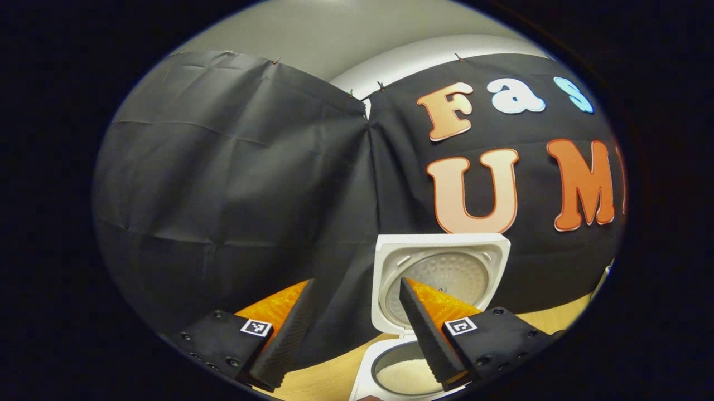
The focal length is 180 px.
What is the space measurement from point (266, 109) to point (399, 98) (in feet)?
2.413

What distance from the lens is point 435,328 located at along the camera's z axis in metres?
0.068

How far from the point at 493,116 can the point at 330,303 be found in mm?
1049

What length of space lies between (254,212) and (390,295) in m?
0.479

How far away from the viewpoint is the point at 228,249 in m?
0.425

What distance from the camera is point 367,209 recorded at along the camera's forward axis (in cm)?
79.8

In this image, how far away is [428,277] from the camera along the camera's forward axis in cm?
25.9

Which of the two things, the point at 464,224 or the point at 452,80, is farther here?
the point at 452,80

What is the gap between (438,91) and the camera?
0.648m

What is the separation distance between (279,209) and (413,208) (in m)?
0.528

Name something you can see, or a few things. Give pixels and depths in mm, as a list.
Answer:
- white rice cooker (441,278): 254 mm

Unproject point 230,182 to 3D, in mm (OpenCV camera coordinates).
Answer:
(-411, -76, 468)

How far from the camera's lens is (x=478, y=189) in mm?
489

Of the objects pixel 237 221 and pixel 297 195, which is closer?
pixel 237 221

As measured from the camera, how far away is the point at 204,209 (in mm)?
397

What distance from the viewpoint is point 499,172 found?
0.428 metres

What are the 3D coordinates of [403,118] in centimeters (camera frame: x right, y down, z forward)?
(23.9, -50.1, 81.9)

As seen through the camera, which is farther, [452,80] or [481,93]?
[452,80]
